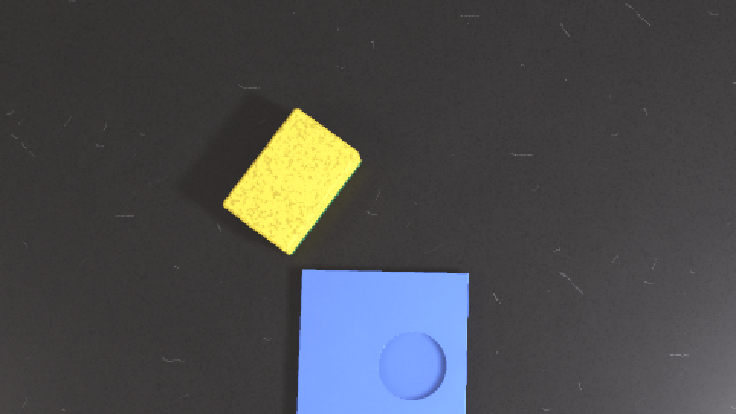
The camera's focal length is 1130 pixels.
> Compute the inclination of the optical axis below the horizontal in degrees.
79°.
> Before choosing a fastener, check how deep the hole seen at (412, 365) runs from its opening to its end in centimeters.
0.5 centimetres.
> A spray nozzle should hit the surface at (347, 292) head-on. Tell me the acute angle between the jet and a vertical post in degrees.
0°.
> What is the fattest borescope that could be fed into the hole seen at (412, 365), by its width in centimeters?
5.4 centimetres.
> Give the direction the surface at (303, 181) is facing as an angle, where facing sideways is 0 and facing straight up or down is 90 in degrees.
90°.
